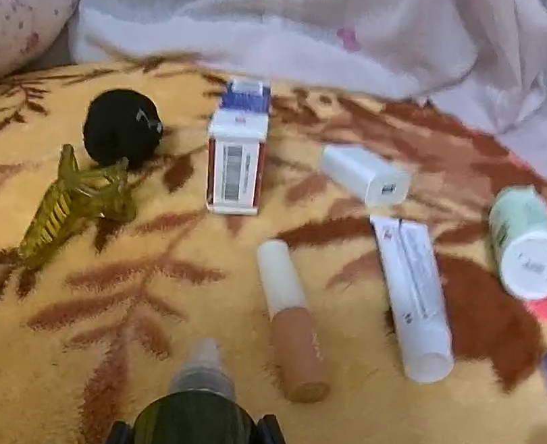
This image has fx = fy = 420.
Who's closer to the camera, the point at (167, 131) or the point at (426, 326)?
Answer:
point at (426, 326)
Give me the depth of the peach tube. (Unit: inches)
Write null for anything that's not in the picture.
Answer:
6.6
Where in the image do you see a black ball, and how far from the camera (in inches)? Write null for anything that's not in the picture.
Answer:
(120, 127), 10.1 inches
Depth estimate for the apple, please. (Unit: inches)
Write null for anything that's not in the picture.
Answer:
null
Does the point at (466, 312) or the point at (402, 202) sit farther from the camera?
Answer:
point at (402, 202)
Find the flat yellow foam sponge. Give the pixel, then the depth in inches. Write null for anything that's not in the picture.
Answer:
null
